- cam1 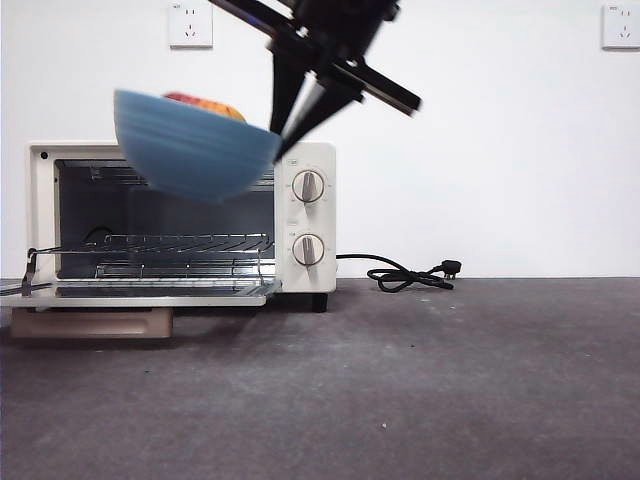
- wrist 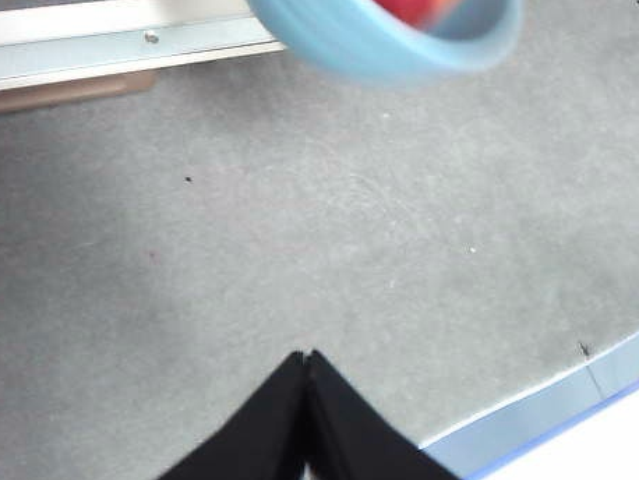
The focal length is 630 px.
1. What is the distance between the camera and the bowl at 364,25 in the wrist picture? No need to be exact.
I'd say 0.22m.
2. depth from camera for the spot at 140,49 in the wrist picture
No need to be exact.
The depth is 0.32m.
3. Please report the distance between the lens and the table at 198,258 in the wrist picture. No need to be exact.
I'd estimate 0.34m.
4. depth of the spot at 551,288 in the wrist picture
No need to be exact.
About 0.42m from the camera.
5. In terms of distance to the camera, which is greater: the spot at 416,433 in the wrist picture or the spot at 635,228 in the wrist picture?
I'd go with the spot at 635,228 in the wrist picture.
